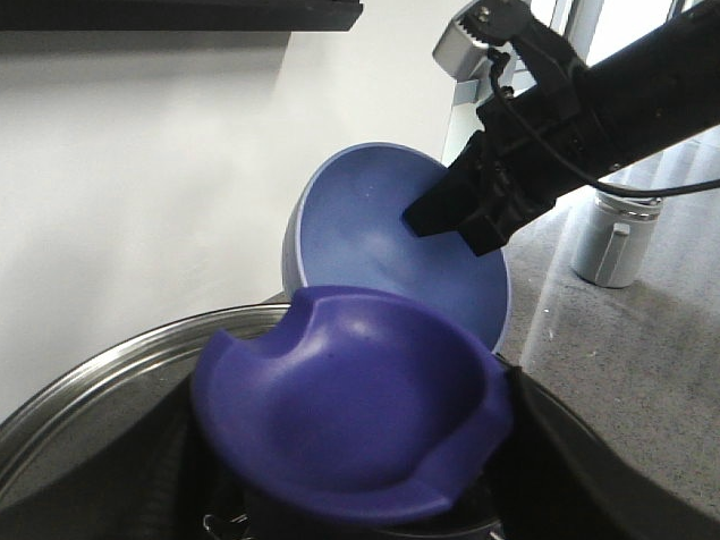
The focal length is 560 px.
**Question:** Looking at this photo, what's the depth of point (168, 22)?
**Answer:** ~334 millimetres

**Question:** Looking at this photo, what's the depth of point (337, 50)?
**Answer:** ~564 millimetres

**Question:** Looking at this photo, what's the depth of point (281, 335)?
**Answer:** ~118 millimetres

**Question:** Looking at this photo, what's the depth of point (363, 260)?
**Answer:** ~369 millimetres

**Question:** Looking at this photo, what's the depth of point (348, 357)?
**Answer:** ~115 millimetres

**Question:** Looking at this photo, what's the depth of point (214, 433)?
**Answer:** ~88 millimetres

